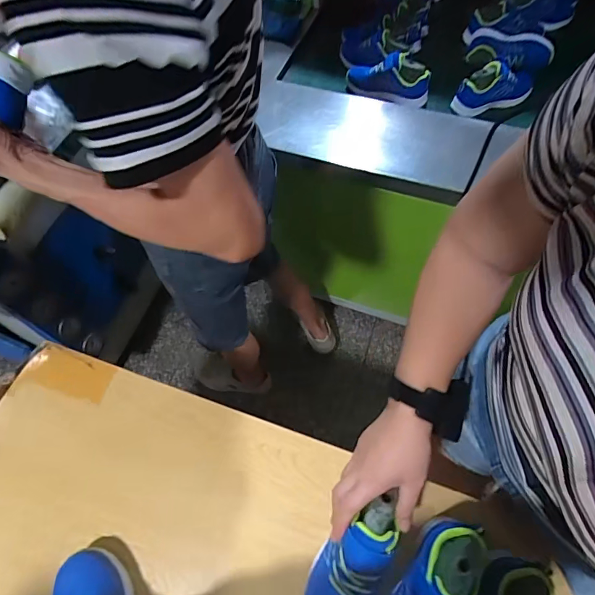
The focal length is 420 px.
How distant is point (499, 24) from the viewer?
109.4cm

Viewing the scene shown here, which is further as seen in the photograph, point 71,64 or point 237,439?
point 237,439

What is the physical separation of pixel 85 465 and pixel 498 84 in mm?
1131

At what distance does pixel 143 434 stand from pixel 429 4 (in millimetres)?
1372

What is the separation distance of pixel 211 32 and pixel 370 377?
1.24m

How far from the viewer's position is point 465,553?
432 mm

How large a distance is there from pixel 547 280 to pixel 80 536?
1.994ft

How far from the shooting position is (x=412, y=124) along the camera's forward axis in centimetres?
97.9

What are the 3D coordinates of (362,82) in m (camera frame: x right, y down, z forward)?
(0.163, -0.543, 1.050)

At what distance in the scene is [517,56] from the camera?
1.04 metres

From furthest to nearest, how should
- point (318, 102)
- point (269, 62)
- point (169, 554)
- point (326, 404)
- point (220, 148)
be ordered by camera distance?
point (326, 404) → point (269, 62) → point (318, 102) → point (169, 554) → point (220, 148)

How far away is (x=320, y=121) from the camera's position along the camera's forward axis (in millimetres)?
1036

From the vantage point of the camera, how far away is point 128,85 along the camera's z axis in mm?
294

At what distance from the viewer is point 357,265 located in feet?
4.09

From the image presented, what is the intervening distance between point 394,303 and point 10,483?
3.660 ft

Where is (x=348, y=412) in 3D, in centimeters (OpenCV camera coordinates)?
(16.0, 36.2, 130.6)

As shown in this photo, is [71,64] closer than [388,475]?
Yes

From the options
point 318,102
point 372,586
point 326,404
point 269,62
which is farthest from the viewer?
point 326,404

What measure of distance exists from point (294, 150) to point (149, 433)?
2.386ft

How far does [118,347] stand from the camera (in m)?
1.25

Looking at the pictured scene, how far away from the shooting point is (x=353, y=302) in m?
1.49

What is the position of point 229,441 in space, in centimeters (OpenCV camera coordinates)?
(-9.5, 20.2, 58.2)

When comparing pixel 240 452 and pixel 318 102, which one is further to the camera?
pixel 318 102
